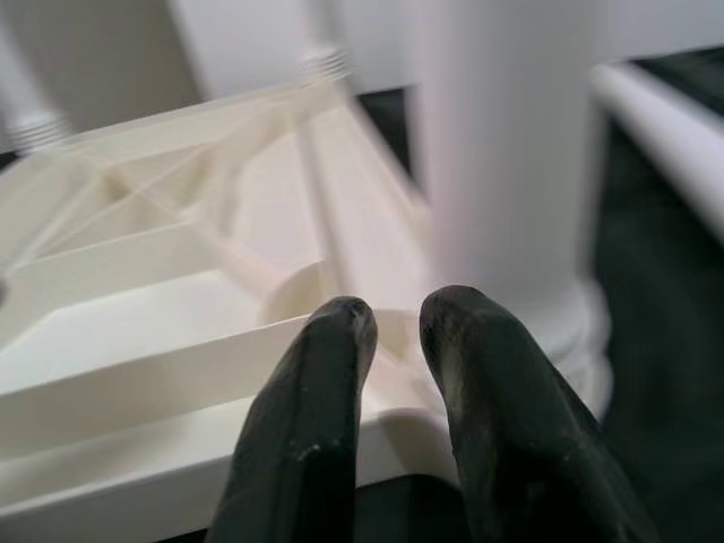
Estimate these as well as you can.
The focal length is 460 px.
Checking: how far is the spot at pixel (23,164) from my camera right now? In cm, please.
45.2cm

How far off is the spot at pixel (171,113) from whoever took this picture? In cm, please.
51.7cm

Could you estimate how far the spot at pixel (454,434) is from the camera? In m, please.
0.075m

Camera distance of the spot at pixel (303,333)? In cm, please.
7.9cm

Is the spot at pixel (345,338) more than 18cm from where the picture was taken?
no

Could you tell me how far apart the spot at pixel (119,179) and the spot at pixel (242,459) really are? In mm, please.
385mm

